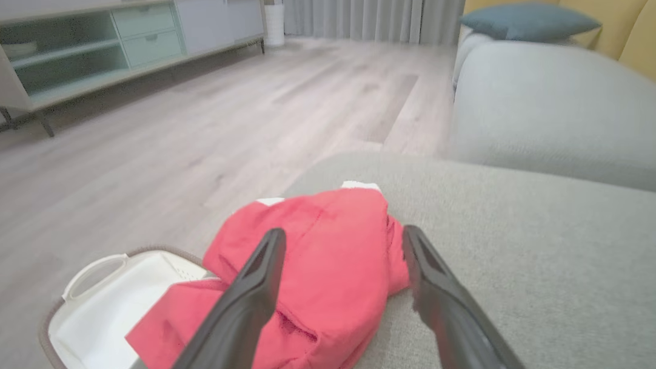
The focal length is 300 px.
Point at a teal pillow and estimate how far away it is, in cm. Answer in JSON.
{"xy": [534, 22], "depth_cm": 127.4}
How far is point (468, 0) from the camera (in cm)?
228.5
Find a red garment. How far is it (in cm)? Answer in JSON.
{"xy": [343, 267], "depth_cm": 20.4}
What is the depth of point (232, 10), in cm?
222.9
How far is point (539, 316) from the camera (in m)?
0.203
